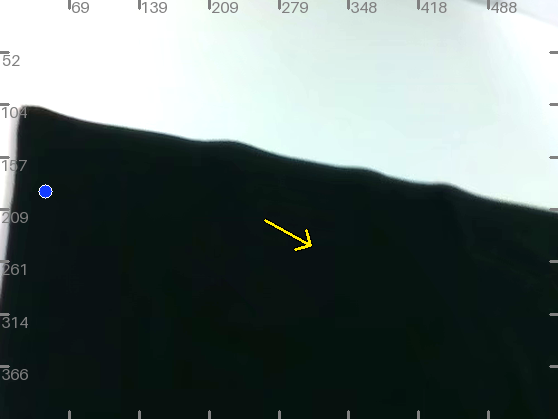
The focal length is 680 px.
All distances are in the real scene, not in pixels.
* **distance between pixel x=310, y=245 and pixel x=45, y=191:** 145 millimetres
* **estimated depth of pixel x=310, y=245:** 383 millimetres
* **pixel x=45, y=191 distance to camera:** 332 millimetres
